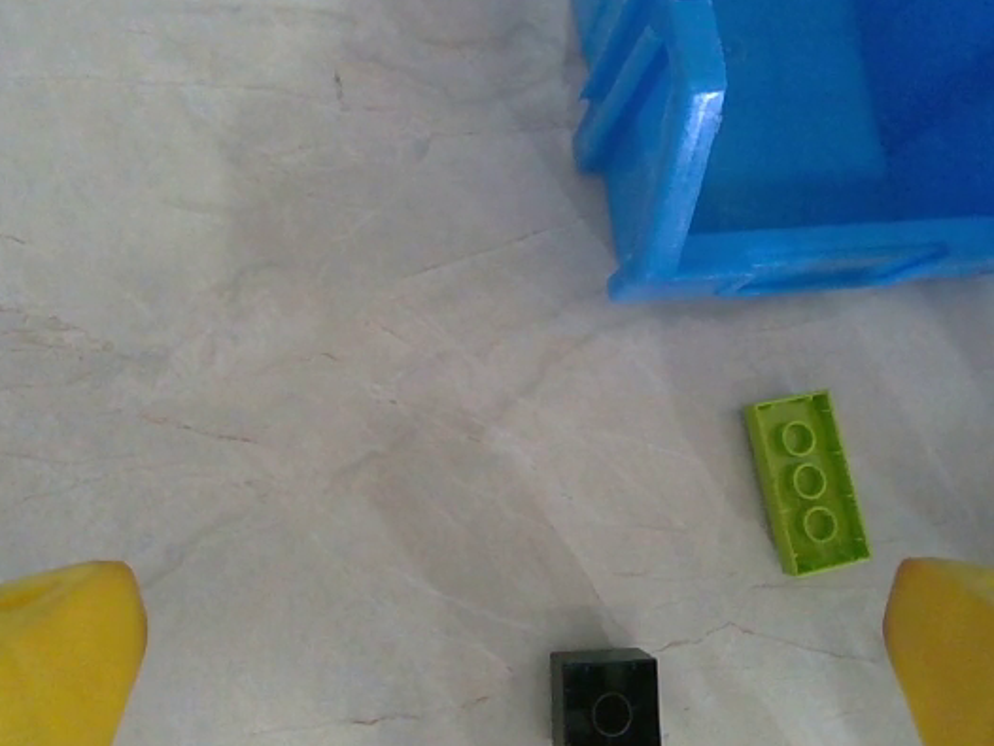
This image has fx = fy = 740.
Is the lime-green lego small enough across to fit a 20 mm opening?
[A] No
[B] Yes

A

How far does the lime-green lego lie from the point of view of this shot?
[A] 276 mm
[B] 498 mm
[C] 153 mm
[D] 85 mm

A

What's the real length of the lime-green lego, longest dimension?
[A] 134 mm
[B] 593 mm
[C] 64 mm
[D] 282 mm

C

